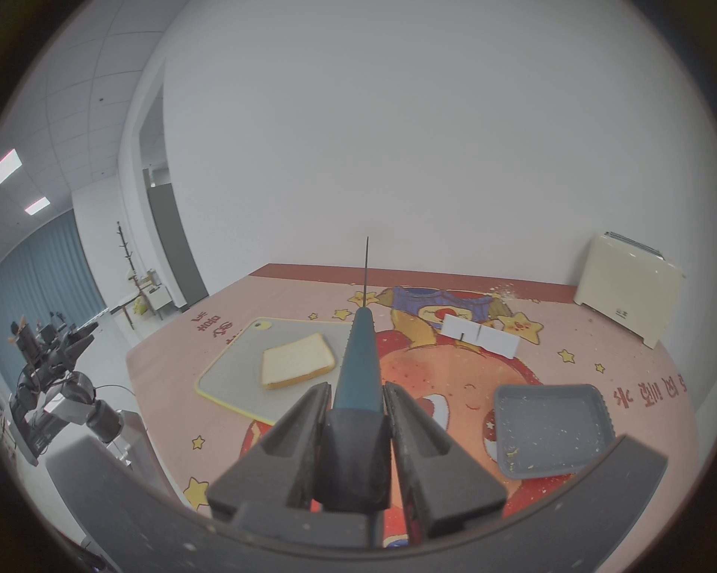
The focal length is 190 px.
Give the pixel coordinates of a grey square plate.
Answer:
[549, 428]

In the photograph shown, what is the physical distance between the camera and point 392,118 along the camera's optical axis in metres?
0.358

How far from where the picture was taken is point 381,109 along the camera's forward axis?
35.5 centimetres

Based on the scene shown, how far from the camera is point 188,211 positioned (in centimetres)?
87.8

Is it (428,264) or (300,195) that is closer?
(428,264)

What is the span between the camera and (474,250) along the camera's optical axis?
42.6 cm

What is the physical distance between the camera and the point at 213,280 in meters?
1.073

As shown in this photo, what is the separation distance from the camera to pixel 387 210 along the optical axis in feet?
1.548

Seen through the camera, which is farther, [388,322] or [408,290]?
[408,290]

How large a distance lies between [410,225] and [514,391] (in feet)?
1.334

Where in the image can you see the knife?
[362,351]

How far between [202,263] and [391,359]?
1346 mm

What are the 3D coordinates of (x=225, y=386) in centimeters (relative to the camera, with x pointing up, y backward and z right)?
(-14.8, -23.3, -19.6)

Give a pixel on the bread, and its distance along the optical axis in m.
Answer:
(297, 358), 0.265 m

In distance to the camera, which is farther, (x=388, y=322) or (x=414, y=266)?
(x=414, y=266)

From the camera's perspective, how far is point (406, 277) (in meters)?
0.490

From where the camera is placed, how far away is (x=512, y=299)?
1.118ft

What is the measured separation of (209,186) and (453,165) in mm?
982

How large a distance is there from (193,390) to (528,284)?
0.715 m

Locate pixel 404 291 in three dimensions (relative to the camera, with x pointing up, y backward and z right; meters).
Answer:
(-0.010, -0.430, 0.104)
